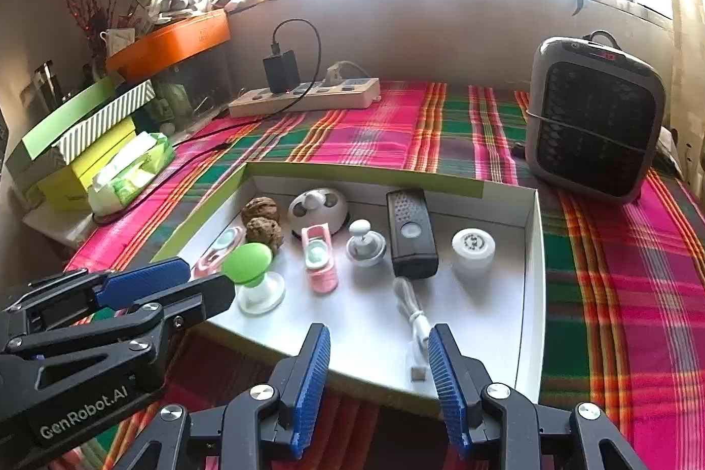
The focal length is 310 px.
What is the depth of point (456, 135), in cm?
32.2
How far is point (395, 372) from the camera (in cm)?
15.1
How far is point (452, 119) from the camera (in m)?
0.355
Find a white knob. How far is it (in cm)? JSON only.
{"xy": [360, 228], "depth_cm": 18.2}
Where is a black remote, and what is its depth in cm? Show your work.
Position in the image: (413, 251)
Edges: (390, 237), (432, 231)
Size in pixels = sqrt((432 - 390)^2 + (237 - 231)^2) = 42 px
Physical size: about 2.6 cm
Distance from the camera = focal length * physical size / size in pixels = 310 * 2.6 / 42 = 19.2 cm
